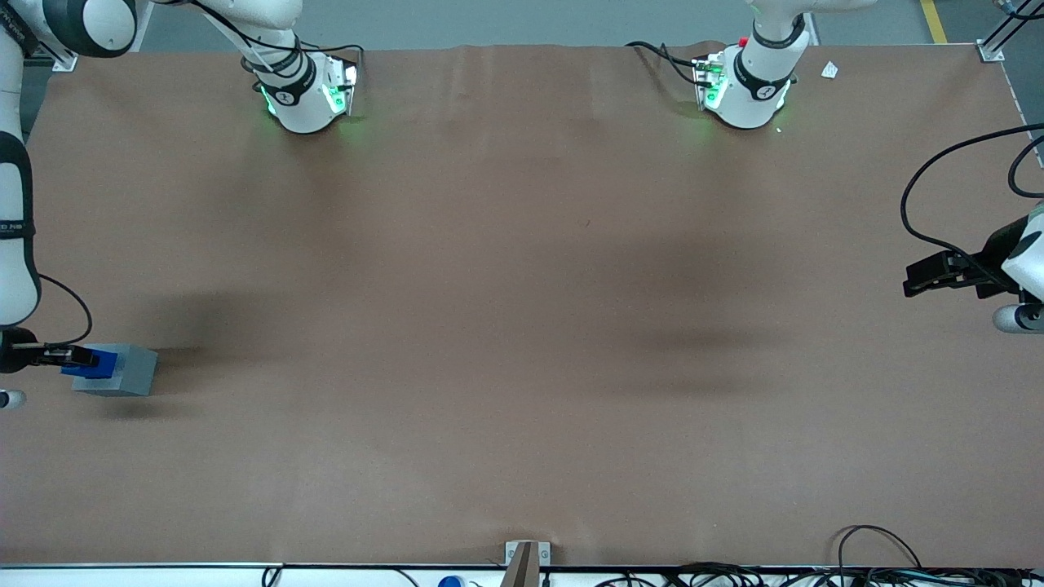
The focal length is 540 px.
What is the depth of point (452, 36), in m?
2.436
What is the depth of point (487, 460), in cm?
102.0
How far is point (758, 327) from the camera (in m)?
1.107
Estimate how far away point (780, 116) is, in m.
1.275
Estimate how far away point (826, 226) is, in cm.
118.5
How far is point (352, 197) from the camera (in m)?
1.239
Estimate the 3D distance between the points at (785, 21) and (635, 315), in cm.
61.5
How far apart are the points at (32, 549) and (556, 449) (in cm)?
97.3
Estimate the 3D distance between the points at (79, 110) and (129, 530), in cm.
102.8
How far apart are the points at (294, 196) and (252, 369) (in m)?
0.405
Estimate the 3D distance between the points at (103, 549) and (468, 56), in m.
1.290
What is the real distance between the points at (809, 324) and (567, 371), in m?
0.509
